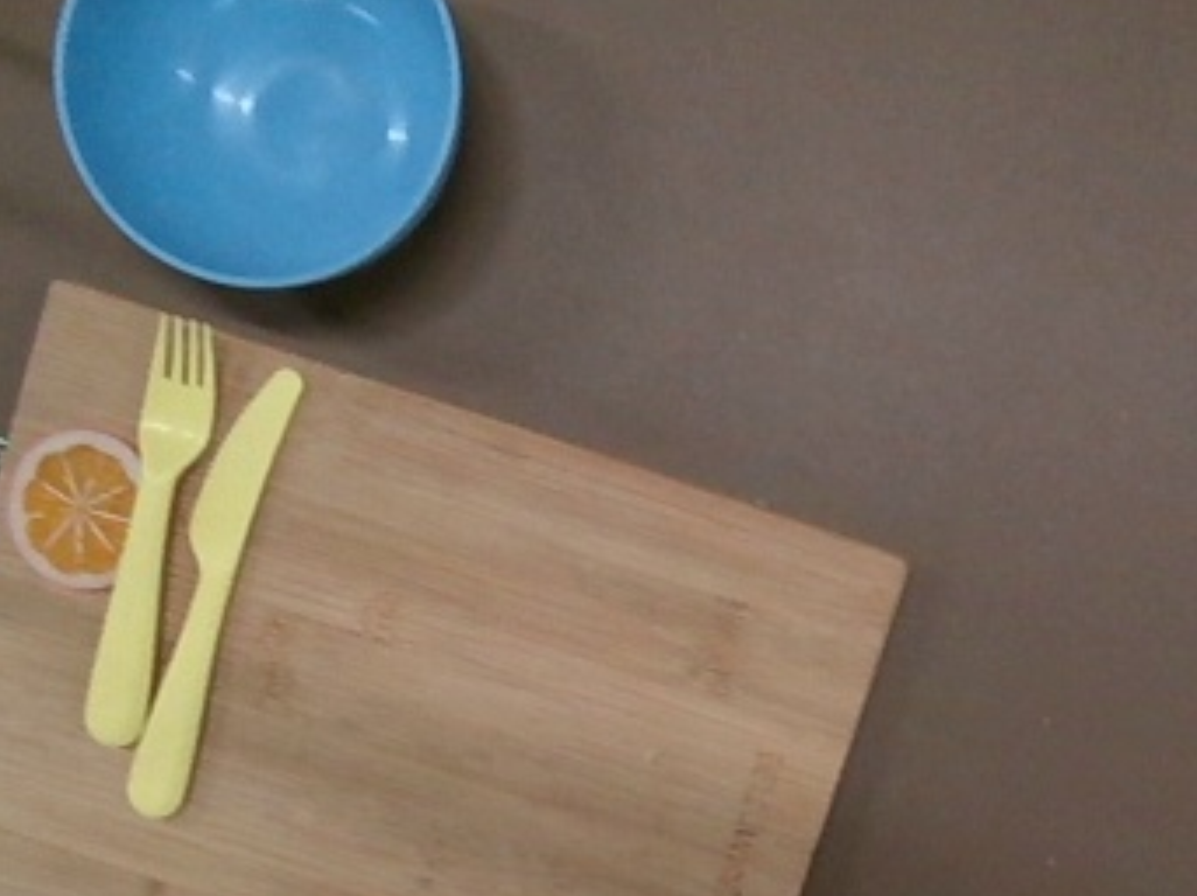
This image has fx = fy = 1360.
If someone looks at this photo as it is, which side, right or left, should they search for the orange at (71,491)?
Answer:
left
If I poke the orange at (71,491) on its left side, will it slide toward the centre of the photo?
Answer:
yes
